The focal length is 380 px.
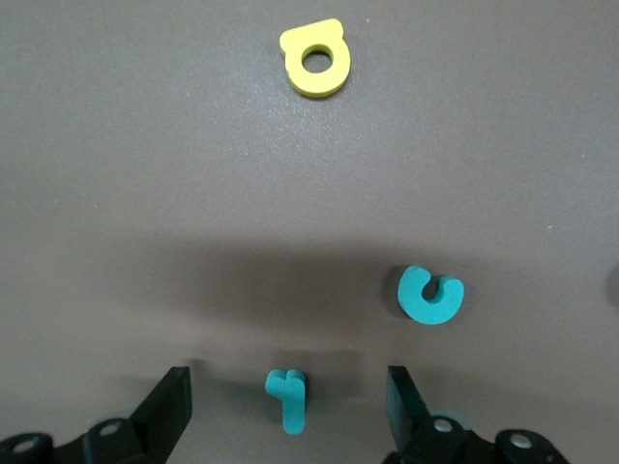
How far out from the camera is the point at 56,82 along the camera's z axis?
0.144 m

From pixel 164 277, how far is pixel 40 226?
2.14 inches

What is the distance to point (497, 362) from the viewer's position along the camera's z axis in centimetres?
16.0

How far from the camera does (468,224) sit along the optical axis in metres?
0.153

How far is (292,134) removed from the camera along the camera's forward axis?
148 mm

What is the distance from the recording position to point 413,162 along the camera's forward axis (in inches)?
5.88

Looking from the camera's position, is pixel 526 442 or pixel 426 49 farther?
pixel 426 49

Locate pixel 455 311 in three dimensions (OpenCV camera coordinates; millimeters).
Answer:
(57, 30, 149)

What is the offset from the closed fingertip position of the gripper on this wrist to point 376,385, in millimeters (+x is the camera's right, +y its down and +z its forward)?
(38, 2, -4)

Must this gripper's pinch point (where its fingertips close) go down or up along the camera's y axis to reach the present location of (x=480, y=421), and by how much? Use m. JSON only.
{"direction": "down", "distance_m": 0.019}

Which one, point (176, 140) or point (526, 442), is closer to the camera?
point (526, 442)

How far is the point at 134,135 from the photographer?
14.7 centimetres

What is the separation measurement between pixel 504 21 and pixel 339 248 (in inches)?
4.28

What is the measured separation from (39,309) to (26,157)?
0.206ft

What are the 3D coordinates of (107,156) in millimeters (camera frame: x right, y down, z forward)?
(-81, -32, 148)

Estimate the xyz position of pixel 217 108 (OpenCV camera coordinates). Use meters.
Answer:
(-0.037, -0.050, 0.146)

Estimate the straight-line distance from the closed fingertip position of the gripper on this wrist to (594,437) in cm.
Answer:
13.7

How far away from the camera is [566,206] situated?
15.2 centimetres

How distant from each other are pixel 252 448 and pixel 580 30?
8.54 inches

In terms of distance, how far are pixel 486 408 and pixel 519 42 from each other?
5.98 inches

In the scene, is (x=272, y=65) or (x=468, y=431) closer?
(x=468, y=431)

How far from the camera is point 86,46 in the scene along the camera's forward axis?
143mm

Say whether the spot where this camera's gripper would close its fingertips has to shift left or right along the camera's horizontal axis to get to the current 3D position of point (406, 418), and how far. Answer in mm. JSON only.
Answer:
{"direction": "right", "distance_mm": 40}

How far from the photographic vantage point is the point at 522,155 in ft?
0.490
